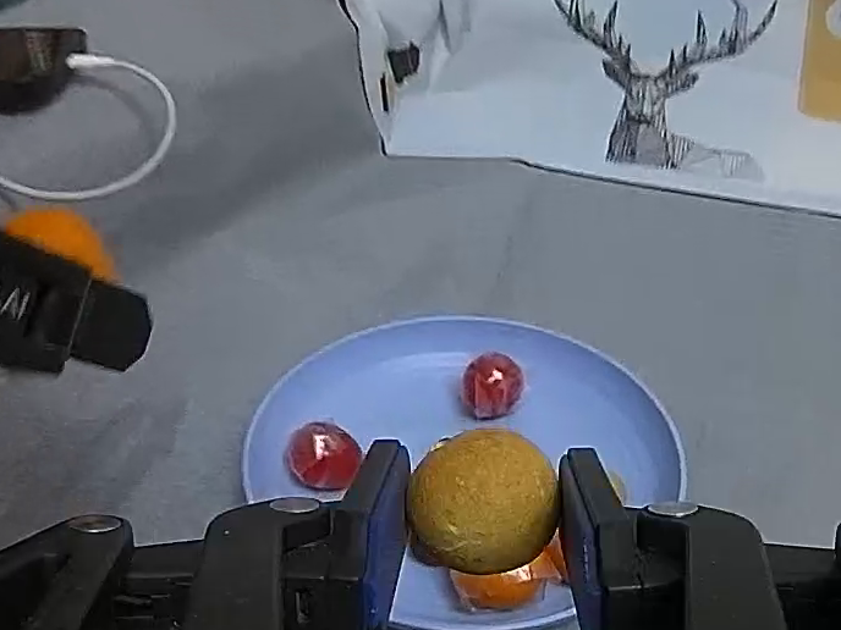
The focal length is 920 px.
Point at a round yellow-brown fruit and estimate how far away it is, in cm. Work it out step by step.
Pixel: (483, 496)
Endpoints: (483, 429), (483, 575)
Size in the image = 575 - 429 = 146 px
Real size ≈ 2.2 cm
Depth = focal length · real size / size in the image = 920 · 2.2 / 146 = 13.9 cm
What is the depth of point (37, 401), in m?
0.351
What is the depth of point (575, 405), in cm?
45.3
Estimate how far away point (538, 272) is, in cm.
57.3
